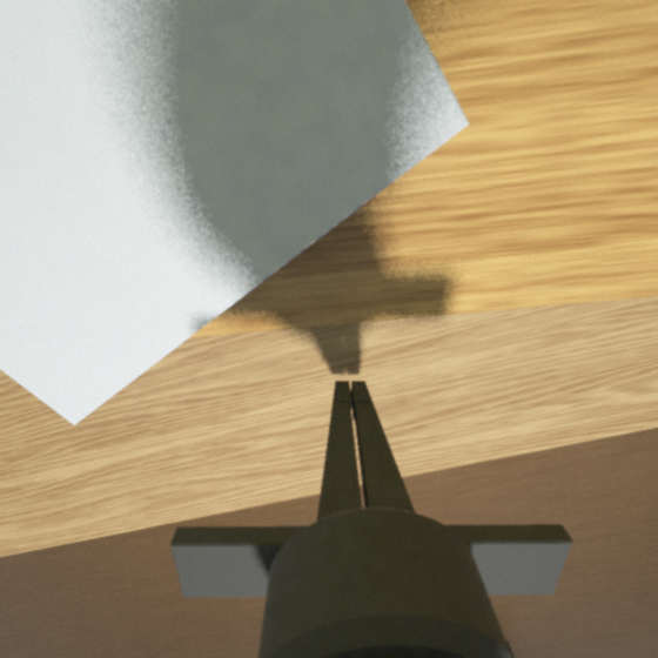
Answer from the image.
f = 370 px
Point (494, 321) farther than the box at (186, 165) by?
2.4 inches.
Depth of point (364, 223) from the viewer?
6.5 inches.
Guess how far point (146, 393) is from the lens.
8.3 inches.
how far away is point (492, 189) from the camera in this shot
6.2 inches.
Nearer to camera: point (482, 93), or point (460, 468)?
Point (482, 93).
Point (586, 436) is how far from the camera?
8.6 inches.
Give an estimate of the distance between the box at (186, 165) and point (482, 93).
4.6 inches.
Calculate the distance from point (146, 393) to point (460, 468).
54.2 inches.
